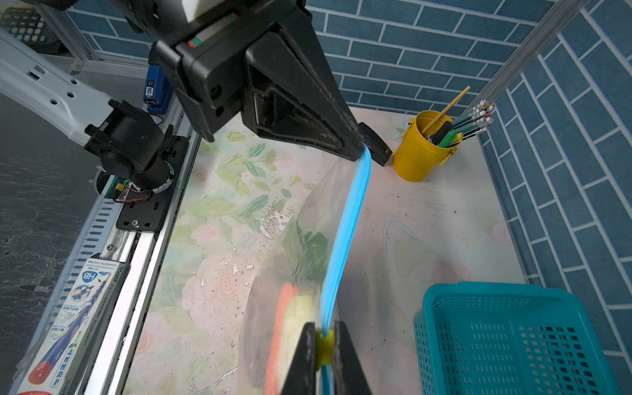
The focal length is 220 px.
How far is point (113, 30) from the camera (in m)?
0.503
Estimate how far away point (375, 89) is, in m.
0.614
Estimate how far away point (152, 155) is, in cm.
33.6
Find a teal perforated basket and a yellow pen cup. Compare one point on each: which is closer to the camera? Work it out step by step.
Teal perforated basket: at (508, 339), depth ~ 41.0 cm
Yellow pen cup: at (418, 155), depth ~ 45.8 cm
Comparison: 41.0 < 45.8
Closer: teal perforated basket
